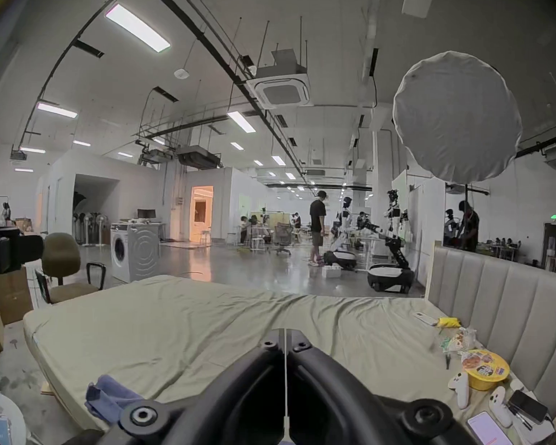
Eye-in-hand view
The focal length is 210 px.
The nearer to the camera, of pixel (174, 247) and pixel (313, 173), is pixel (174, 247).
Seen from the camera, pixel (335, 123) lies at a depth of 7.18 meters.
The depth of pixel (278, 251) is 5.96 meters.
In the real scene, pixel (313, 173) and pixel (203, 181) are separated by 4.42 meters, point to point.
Between pixel (411, 389) and pixel (203, 181), the nearer to the camera turns out to be pixel (411, 389).
